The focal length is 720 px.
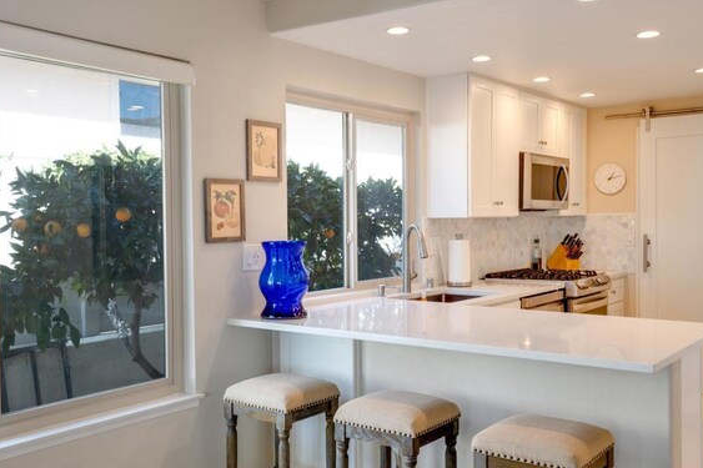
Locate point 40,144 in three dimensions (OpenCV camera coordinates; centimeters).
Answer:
(-116, -33, 267)

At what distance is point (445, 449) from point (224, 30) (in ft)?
6.87

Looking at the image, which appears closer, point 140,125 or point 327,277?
point 140,125

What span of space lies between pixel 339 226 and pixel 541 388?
178 centimetres

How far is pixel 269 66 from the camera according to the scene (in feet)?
11.6

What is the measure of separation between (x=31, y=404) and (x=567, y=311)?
343 cm

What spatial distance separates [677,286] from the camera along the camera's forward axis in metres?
5.81

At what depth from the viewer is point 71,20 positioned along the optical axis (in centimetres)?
268

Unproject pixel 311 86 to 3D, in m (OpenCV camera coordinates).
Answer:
(-0.21, -0.77, 3.79)

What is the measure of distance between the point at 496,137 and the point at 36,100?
3.01m

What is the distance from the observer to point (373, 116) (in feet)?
14.3

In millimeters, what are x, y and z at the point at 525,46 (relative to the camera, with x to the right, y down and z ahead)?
(911, -984, 3822)

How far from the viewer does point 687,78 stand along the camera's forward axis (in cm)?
483

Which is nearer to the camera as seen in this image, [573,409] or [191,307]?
[573,409]

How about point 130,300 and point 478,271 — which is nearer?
point 130,300

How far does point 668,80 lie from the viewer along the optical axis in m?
4.90

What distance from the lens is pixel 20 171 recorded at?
2596 millimetres

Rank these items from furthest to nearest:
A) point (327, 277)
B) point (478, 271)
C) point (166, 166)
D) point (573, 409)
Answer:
point (478, 271)
point (327, 277)
point (166, 166)
point (573, 409)

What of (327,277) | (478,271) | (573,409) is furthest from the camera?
(478,271)

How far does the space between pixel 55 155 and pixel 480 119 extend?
2.75 metres

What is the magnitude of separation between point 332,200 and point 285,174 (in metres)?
0.56

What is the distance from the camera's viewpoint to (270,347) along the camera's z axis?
3545 millimetres

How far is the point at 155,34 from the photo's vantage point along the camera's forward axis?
3000mm
